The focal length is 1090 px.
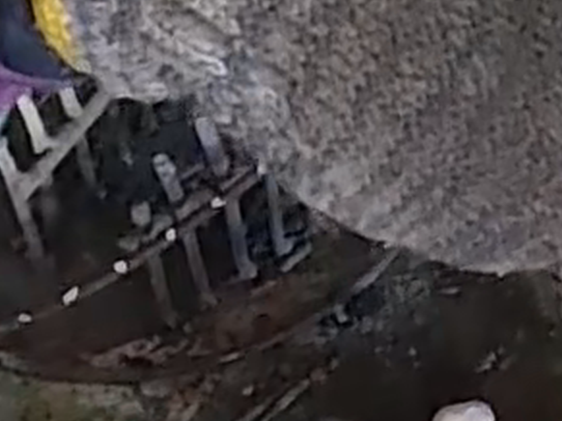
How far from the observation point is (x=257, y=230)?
0.454 m

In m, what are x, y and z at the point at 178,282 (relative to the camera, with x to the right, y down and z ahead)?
(-0.040, 0.029, 0.438)

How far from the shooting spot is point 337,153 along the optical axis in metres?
0.180

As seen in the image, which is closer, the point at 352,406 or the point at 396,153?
the point at 396,153

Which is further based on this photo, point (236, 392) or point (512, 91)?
point (236, 392)

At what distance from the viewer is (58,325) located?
1.433 feet

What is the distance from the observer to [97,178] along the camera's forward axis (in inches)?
18.67

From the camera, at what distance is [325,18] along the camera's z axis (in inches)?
6.58

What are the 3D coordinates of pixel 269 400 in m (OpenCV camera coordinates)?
(-0.004, 0.072, 0.416)

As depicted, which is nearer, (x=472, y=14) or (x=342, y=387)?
(x=472, y=14)

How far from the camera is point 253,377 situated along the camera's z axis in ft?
1.386

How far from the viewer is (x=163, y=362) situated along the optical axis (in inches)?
16.85

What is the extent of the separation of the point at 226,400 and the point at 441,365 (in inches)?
3.29

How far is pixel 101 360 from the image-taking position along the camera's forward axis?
42.9 centimetres

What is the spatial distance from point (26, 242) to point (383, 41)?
30.7 cm

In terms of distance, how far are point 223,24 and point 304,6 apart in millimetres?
13

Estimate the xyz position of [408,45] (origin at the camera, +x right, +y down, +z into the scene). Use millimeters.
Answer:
(19, -25, 167)

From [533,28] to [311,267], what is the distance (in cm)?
29.0

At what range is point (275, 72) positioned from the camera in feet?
0.566

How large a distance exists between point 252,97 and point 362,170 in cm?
2.2

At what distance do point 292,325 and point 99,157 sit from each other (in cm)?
11.1
